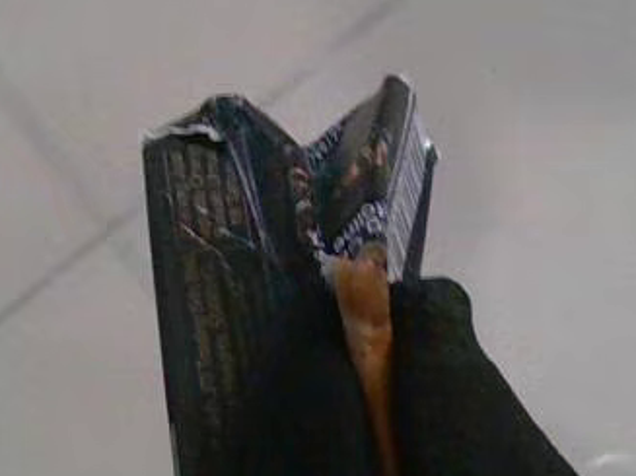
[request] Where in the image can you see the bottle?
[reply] I'd need a view that shows the bottle, and this one doesn't.
